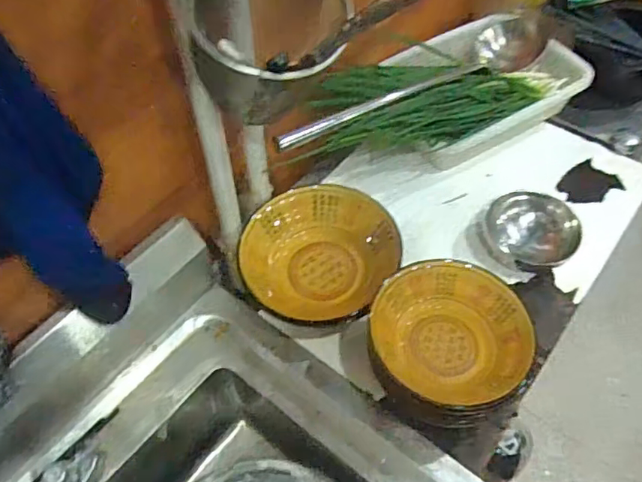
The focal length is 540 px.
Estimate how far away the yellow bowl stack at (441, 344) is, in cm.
61.3
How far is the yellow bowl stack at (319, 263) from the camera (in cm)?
70.0
